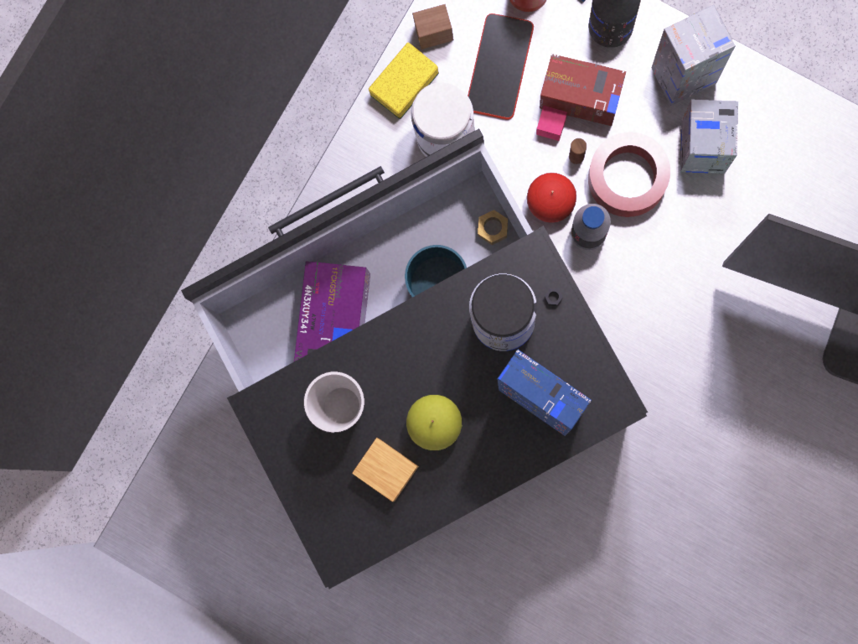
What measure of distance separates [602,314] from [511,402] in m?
0.380

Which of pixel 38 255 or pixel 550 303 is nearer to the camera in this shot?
pixel 550 303

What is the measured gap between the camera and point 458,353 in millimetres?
1780

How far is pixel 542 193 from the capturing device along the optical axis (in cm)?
206.1

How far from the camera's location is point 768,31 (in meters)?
2.820

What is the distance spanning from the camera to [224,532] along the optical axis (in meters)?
2.098

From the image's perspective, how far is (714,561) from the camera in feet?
6.738

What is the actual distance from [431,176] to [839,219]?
0.642 meters

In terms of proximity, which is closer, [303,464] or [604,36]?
[303,464]

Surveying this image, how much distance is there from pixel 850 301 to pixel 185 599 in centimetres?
101.8

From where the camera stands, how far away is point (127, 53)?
2.000m

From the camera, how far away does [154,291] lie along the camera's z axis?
8.820 ft

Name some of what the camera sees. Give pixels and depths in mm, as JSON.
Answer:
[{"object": "sponge", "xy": [403, 80], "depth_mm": 2122}, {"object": "box", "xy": [582, 89], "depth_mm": 2066}]

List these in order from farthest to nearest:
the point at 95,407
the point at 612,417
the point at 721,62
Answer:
the point at 95,407 → the point at 721,62 → the point at 612,417

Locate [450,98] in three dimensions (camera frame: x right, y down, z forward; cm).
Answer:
(2.9, -30.7, 199.9)

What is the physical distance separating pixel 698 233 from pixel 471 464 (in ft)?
1.864

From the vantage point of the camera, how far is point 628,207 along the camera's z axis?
2069mm

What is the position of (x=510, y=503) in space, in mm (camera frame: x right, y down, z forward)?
(117, 259, 2079)
